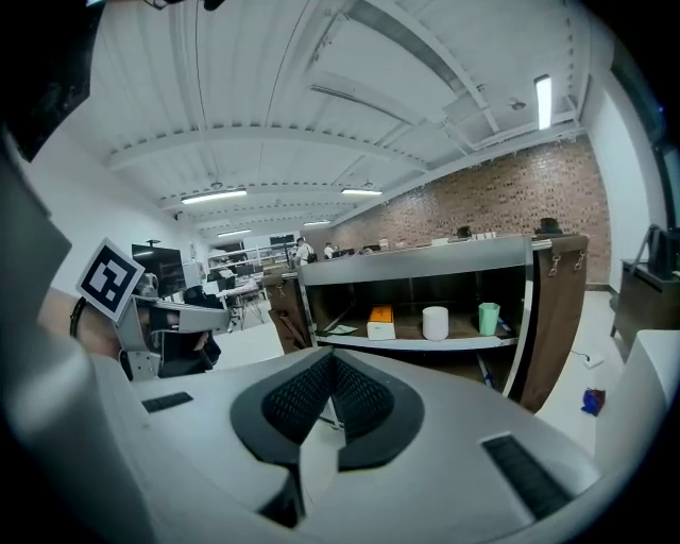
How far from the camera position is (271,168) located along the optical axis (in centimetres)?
253.1

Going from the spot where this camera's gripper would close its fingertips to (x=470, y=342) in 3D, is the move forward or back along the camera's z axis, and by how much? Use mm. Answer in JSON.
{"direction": "forward", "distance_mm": 283}

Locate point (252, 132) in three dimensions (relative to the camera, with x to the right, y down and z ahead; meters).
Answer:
(-1.053, -1.688, 1.465)

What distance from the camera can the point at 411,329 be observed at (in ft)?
1.814

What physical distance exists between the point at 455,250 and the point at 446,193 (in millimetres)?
3673

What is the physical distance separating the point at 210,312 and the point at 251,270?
181.67 inches

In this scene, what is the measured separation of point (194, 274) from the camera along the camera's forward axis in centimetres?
260.2

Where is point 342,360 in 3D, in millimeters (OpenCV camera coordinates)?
(3, 58, 94)

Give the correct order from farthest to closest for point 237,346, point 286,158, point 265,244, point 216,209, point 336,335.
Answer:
point 265,244
point 216,209
point 286,158
point 237,346
point 336,335

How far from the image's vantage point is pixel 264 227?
178.78 inches

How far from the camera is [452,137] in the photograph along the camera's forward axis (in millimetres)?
1736

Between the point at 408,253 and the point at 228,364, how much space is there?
2245 mm

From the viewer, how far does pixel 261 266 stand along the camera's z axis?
14.420 feet

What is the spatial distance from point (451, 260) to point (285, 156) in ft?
9.591

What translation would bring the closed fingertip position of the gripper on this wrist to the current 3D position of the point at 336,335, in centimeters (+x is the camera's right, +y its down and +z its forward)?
(-0.1, 21.5, 52.1)

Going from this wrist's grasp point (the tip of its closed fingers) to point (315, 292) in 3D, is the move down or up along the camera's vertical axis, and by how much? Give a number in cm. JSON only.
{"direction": "down", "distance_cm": 4.4}

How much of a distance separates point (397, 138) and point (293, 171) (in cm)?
201.4

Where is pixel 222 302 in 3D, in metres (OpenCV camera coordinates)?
(-2.260, 0.636, 2.711)

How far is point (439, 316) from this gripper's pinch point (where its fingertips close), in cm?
46.9

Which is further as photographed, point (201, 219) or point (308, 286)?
point (201, 219)

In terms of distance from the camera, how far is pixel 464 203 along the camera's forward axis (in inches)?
104.45

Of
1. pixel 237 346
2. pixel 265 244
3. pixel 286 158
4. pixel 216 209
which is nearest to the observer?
pixel 237 346

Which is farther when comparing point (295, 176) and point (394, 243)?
point (394, 243)

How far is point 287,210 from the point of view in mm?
4398

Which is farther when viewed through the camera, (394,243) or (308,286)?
(394,243)

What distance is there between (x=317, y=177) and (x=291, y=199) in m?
1.140

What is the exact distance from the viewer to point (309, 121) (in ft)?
5.354
